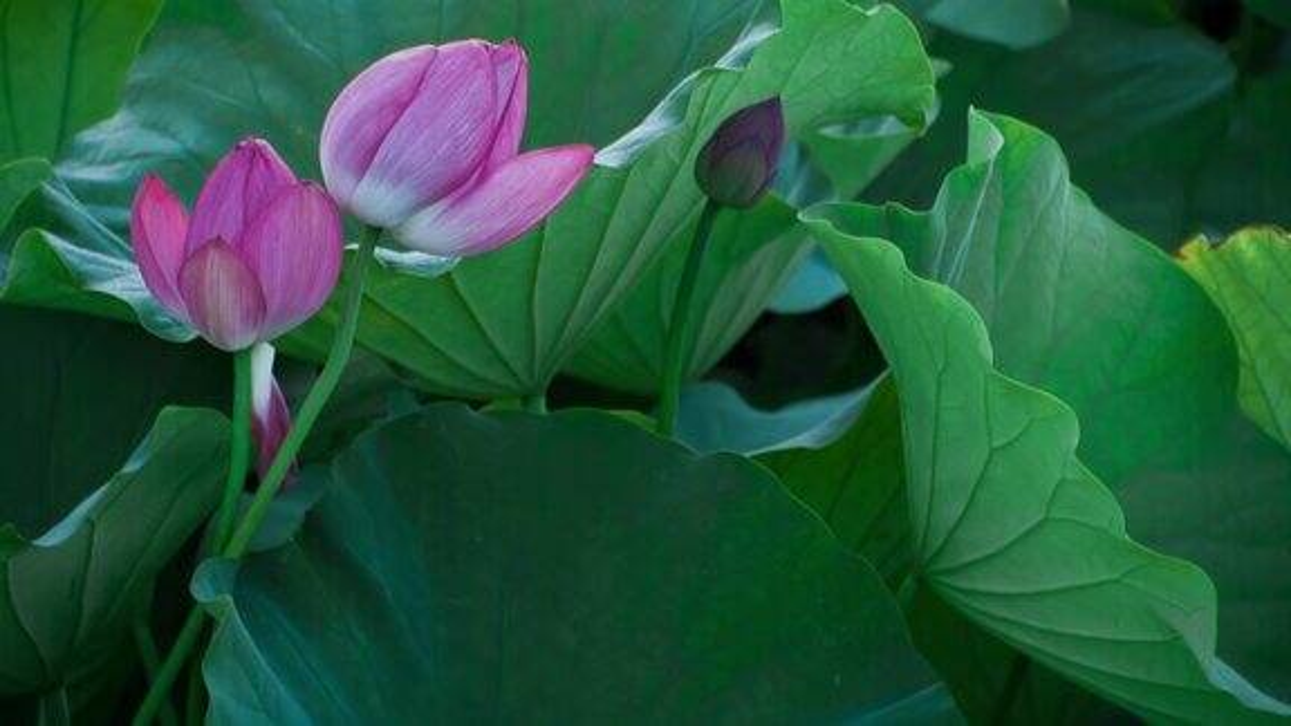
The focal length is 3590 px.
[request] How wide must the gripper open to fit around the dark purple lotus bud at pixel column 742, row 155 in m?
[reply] 0.04m wide.
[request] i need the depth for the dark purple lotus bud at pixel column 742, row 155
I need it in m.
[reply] It's roughly 1.87m from the lens.
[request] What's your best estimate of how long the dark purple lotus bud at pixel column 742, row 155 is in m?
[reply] Somewhere around 0.06m.
